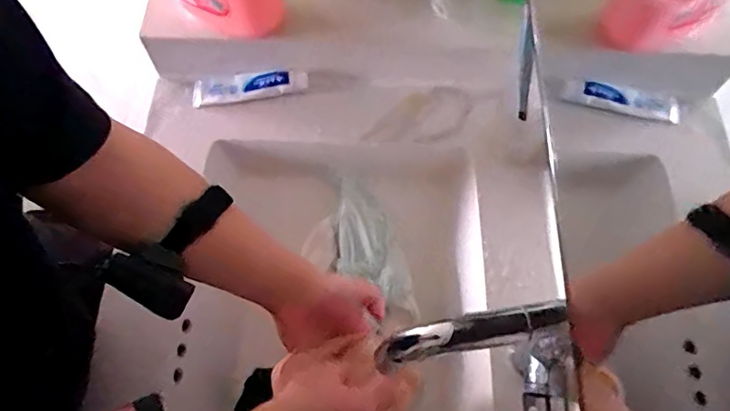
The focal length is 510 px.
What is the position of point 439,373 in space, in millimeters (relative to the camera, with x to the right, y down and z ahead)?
(91, 206, 625)

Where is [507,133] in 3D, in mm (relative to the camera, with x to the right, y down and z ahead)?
(182, -93, 653)

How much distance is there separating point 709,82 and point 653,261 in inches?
13.26

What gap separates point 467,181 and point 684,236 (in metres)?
0.249

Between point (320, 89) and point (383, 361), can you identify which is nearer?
point (383, 361)

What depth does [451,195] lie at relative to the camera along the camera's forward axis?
0.659 meters

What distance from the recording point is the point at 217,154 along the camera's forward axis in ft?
2.259

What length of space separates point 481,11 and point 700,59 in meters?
0.301

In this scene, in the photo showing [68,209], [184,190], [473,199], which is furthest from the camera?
[473,199]

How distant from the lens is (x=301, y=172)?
705 millimetres

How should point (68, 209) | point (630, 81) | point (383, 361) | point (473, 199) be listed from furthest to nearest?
point (630, 81), point (473, 199), point (68, 209), point (383, 361)

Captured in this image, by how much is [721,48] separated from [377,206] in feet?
1.617

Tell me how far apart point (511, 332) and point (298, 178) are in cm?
43.6

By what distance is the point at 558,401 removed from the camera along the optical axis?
0.478 meters

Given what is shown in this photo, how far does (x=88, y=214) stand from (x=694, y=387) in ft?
2.116

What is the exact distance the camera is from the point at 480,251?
24.28 inches

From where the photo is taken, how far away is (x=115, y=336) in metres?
0.591

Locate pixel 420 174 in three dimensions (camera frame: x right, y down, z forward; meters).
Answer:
(0.073, -0.042, 0.678)

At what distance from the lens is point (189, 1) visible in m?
0.620

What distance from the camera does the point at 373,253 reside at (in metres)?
0.652

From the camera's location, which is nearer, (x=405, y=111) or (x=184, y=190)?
(x=184, y=190)

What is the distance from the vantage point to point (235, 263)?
48.8 centimetres
